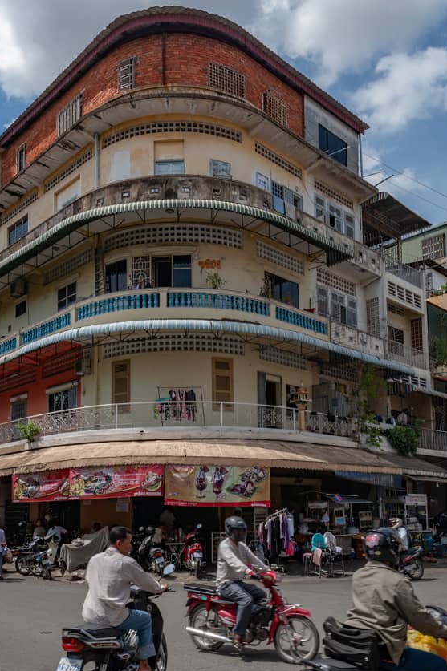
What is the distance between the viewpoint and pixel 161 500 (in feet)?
68.1

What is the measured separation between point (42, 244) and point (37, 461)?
7213mm

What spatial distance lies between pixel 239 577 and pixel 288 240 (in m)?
16.7

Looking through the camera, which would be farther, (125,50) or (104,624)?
(125,50)

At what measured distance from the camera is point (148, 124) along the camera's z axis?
2238 cm

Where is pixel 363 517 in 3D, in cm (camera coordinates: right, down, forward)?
(426, 556, 2194)

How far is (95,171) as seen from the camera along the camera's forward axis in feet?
75.7

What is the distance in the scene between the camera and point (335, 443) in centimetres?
2250

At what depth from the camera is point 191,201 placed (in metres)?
20.4

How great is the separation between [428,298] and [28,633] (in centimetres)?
2810

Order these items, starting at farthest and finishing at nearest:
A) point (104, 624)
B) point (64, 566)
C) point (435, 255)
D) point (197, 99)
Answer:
point (435, 255)
point (197, 99)
point (64, 566)
point (104, 624)

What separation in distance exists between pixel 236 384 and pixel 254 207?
531 centimetres

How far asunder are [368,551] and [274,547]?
1375 cm

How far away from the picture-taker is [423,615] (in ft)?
15.1

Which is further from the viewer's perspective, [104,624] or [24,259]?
[24,259]

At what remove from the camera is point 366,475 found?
21.3 metres

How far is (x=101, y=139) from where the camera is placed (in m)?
23.3

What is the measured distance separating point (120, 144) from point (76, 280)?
480cm

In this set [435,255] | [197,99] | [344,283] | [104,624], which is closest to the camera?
[104,624]

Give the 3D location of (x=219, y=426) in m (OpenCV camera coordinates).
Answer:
(-0.11, 2.54, 19.89)

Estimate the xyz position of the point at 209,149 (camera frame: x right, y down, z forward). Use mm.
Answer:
(-451, -5805, 22333)

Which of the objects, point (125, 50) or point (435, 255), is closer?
point (125, 50)

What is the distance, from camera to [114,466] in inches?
705
